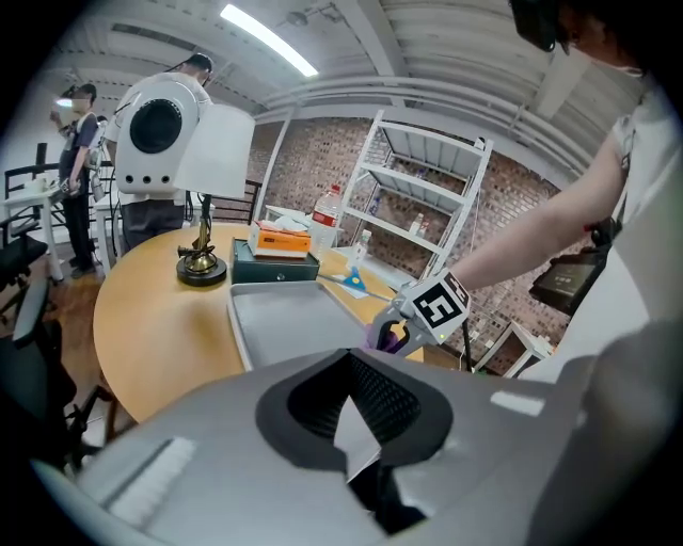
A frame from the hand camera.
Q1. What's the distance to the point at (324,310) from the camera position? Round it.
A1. It's 15 inches away.

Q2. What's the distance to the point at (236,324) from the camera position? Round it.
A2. It's 9 inches away.

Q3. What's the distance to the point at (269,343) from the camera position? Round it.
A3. It's 10 inches away.

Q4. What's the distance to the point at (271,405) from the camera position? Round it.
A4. It's 2 inches away.

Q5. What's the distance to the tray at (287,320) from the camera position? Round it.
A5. It's 12 inches away.

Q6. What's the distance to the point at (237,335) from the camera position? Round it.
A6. It's 9 inches away.

